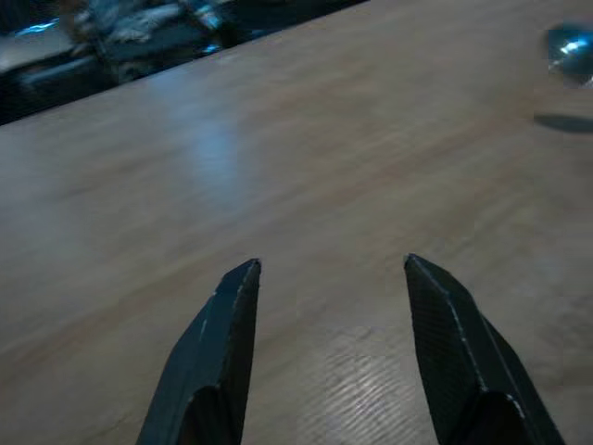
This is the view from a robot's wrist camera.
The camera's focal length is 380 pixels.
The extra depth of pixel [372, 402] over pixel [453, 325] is 11.4cm.
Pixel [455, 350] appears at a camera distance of 7.4cm.
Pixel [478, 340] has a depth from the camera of 7.3cm.
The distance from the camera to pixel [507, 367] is 6.9cm.
